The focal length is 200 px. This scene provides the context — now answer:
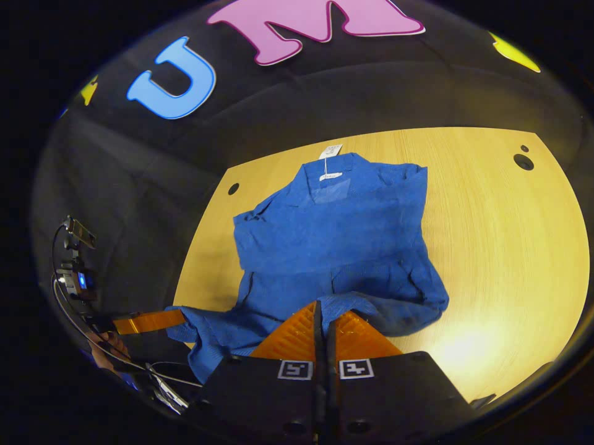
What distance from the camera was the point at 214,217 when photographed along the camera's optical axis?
2.157ft

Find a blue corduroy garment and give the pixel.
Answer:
(335, 241)

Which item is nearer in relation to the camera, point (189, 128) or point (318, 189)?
point (318, 189)

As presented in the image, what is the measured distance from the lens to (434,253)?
253 mm

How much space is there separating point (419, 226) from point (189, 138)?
72.5 cm

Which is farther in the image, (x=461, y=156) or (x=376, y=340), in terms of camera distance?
(x=461, y=156)

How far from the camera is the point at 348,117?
417mm

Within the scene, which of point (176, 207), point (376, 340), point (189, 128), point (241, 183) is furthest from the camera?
point (176, 207)

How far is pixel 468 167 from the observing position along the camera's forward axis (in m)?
0.284

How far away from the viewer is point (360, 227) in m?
0.329

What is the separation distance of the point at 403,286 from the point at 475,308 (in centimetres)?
12.8

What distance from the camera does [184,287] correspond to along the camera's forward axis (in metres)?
0.578

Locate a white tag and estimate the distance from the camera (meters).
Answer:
[329,176], 0.448 meters

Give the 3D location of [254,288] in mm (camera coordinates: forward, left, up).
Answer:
(379, 89, -153)

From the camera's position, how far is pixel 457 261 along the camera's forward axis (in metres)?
0.224

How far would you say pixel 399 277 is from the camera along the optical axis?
0.253 metres

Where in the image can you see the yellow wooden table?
(507, 235)

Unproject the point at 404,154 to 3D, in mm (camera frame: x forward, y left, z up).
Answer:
(386, -246, 184)

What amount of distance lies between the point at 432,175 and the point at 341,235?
237 mm

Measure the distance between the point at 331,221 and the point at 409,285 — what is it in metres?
0.194
